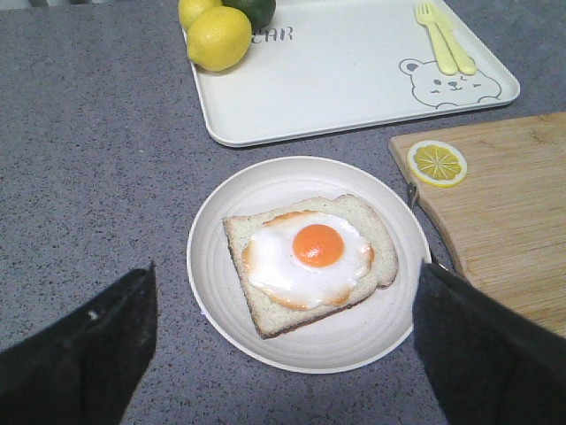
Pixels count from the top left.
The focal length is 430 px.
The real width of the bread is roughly 13.3 cm.
